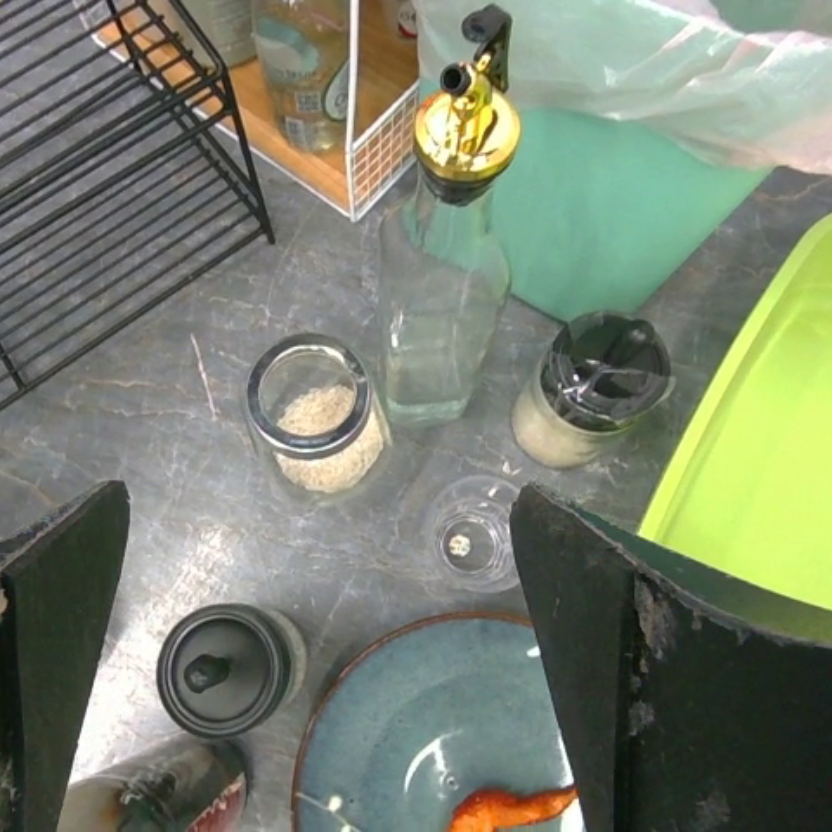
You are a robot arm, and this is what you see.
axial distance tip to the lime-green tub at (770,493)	152 mm.
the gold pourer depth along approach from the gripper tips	127 mm.
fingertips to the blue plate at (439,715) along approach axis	36 mm.
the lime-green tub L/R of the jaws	Right.
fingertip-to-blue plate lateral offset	Right: 70 mm.
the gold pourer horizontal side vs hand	Right.
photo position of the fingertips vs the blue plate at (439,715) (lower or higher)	Higher.
